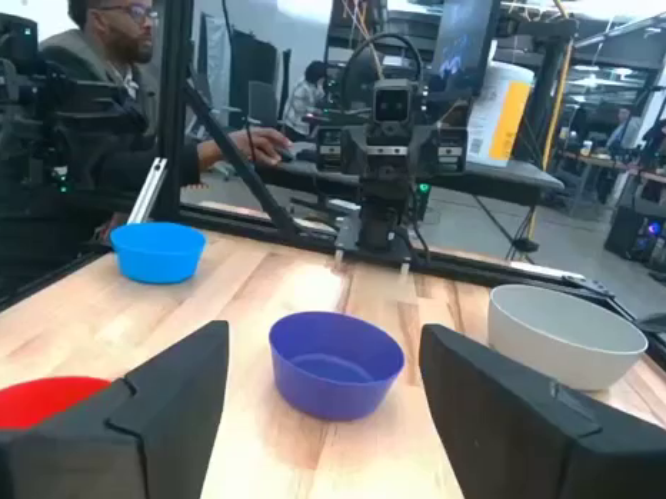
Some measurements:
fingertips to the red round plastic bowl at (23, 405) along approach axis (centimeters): 14.8
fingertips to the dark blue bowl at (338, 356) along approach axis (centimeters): 30.0
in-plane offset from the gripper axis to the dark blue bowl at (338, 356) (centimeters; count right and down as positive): [3.6, 19.3]
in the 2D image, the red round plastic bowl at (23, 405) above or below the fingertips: below
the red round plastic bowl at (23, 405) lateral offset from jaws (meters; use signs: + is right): -0.181
